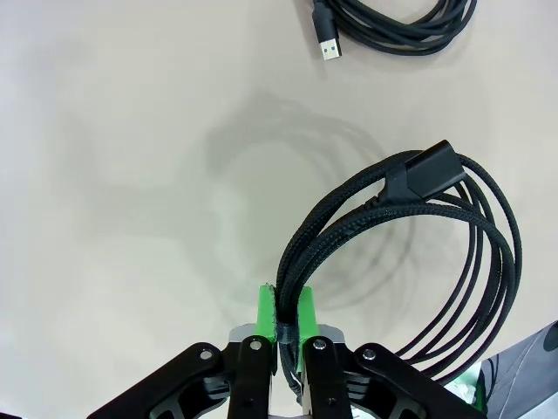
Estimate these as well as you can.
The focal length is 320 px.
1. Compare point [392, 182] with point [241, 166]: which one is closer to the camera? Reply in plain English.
point [392, 182]
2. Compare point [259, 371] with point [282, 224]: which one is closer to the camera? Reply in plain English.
point [259, 371]
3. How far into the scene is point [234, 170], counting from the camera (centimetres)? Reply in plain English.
Maybe 20.7 cm.
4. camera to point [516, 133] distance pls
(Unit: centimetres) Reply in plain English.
Around 20.2 cm.
